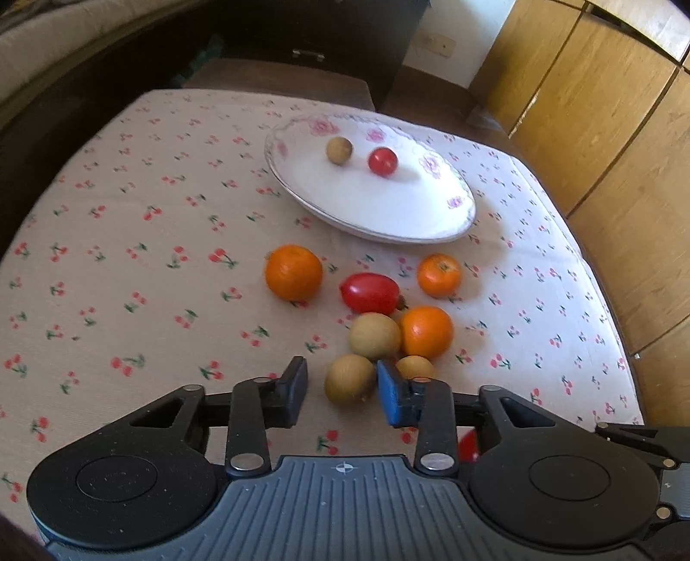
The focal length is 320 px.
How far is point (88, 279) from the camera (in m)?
0.158
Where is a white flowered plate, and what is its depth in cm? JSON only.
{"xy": [425, 203], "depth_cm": 28.8}
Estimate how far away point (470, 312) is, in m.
0.235
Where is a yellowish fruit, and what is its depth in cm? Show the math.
Pixel: (374, 338)
Edges: (348, 336), (401, 336)
Size in pixels = 401 - 348 = 53 px
Physical size ≈ 3.0 cm
Depth = focal length · physical size / size in pixels = 320 · 3.0 / 53 = 18.1 cm
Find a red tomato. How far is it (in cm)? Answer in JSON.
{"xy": [382, 160], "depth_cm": 28.0}
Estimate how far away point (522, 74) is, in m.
0.848
